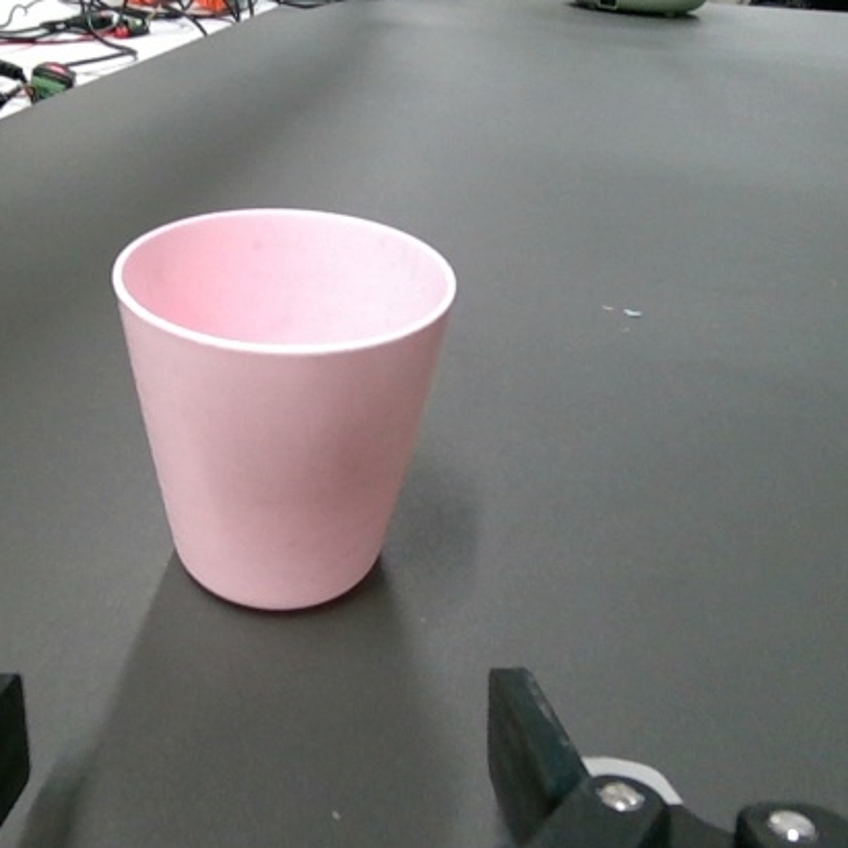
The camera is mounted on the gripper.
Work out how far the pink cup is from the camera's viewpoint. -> 214 mm
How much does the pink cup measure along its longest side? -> 100 mm
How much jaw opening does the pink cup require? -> 61 mm
